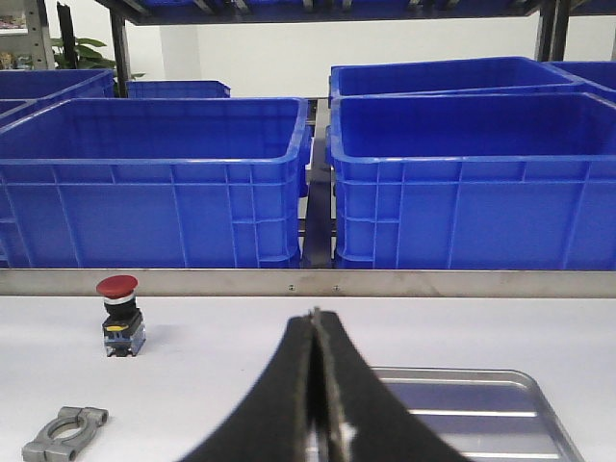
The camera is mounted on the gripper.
The red button sits 39.6 cm from the gripper's fingertips.
